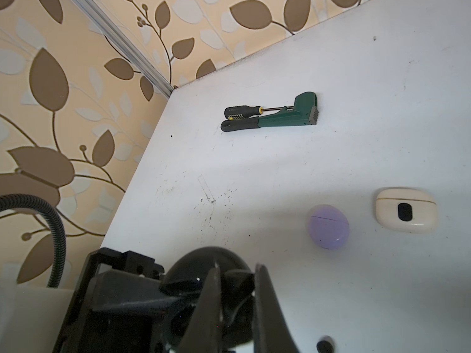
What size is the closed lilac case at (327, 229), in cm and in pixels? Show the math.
Actual size ≈ 5.3 cm
Edges: (321, 247), (336, 208)
Size in the image = √((336 − 321)² + (247 − 208)²) = 42 px
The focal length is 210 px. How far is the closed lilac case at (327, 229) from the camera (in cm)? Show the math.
Depth = focal length × actual size / size in the image = 210 × 5.3 / 42 = 26.5 cm
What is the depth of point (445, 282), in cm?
20.1
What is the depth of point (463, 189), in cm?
22.7
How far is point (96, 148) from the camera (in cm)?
63.1
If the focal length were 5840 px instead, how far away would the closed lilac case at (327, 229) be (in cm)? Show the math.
Depth = focal length × actual size / size in the image = 5840 × 5.3 / 42 = 737.0 cm
